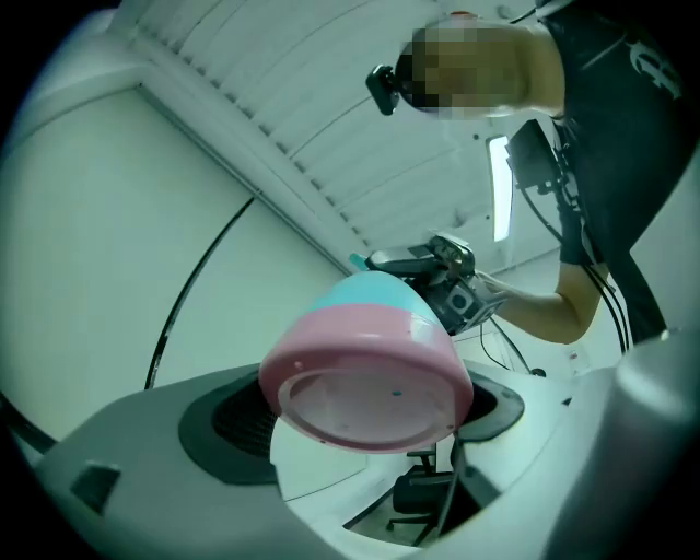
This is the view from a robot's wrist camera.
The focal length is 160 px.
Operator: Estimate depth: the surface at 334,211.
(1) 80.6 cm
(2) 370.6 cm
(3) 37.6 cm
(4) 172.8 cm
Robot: 4
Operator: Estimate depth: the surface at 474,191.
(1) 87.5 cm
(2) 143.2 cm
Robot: 2
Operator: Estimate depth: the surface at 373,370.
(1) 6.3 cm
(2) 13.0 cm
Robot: 1
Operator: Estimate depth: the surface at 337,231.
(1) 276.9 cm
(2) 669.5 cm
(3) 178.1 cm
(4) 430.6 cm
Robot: 3
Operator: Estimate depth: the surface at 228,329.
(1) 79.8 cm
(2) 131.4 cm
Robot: 1
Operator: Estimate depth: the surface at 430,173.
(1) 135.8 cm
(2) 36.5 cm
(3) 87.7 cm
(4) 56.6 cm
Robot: 1
